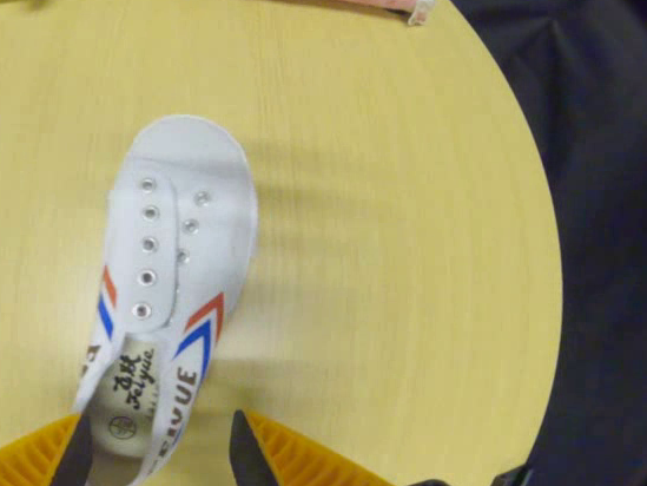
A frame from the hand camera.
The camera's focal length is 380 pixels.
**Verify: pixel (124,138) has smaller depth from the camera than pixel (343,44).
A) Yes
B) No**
A) Yes

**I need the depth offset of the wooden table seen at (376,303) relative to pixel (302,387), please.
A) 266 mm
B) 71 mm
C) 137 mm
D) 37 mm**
D) 37 mm

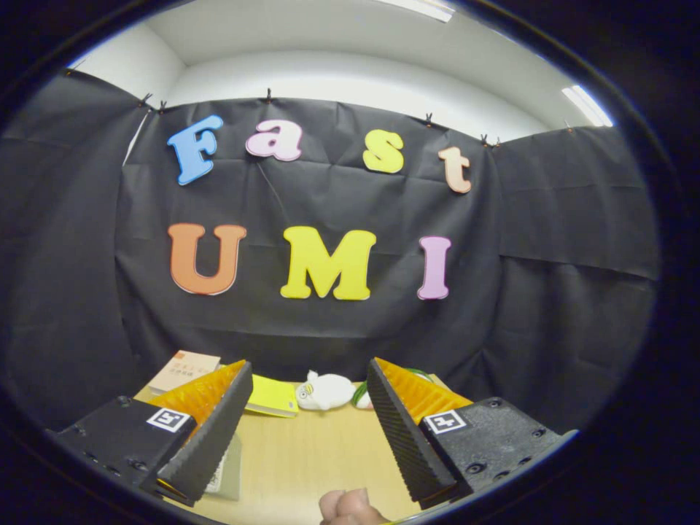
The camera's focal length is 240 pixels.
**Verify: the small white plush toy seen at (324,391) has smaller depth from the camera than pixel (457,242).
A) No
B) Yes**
B) Yes

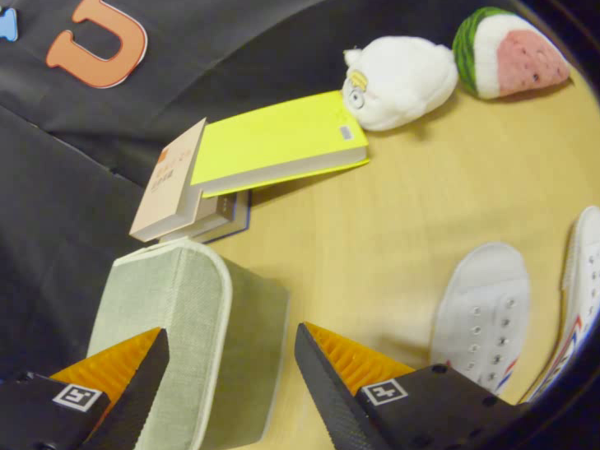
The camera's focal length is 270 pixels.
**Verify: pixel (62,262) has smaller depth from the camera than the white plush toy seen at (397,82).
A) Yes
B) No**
B) No

